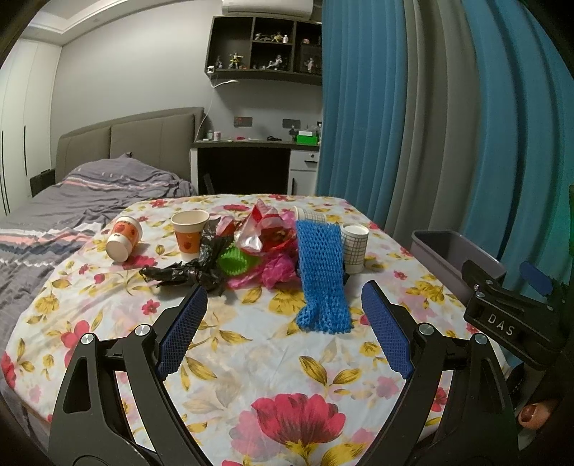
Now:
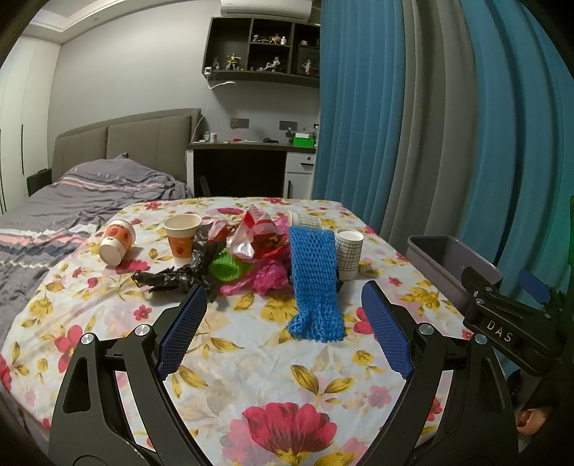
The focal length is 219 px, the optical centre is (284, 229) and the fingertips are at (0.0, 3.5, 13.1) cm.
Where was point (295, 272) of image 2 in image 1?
[303, 265]
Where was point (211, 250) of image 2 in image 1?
[219, 244]
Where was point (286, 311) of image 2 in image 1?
[294, 304]
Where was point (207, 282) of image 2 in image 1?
[215, 275]
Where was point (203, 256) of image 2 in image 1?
[211, 250]
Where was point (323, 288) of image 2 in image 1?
[330, 280]
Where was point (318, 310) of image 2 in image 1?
[325, 302]
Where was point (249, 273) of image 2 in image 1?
[257, 266]
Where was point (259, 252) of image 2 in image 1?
[266, 245]
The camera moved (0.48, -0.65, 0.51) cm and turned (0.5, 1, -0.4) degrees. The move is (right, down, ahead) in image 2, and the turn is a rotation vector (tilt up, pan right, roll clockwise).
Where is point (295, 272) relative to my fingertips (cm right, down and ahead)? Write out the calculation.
Same point in image 1: (303, 265)
Lens distortion: small
Without the rotation = (303, 265) rotated by (-0.5, -1, 0.4) degrees = (299, 267)
Parallax in y = 267 − 272 = -5 px, too small to triangulate
Estimated depth ≈ 29.1 cm
Right of the camera ≈ 1.5 cm
Down from the camera ≈ 5.9 cm
From the fingertips = (right, down, depth) − fingertips = (1.5, 5.9, 29.1) − (0.0, 3.5, 13.1) = (1.5, 2.4, 16.0) cm
Between the fingers? no
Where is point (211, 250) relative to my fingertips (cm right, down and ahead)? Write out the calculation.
Same point in image 1: (219, 244)
Lens distortion: small
Without the rotation = (219, 244) rotated by (-0.5, -1, 0.4) degrees = (215, 246)
Parallax in x = 215 − 211 = 4 px, too small to triangulate
Estimated depth ≈ 32.2 cm
Right of the camera ≈ -11.2 cm
Down from the camera ≈ 3.3 cm
From the fingertips = (right, down, depth) − fingertips = (-11.2, 3.3, 32.2) − (0.0, 3.5, 13.1) = (-11.2, -0.2, 19.1) cm
Between the fingers? no
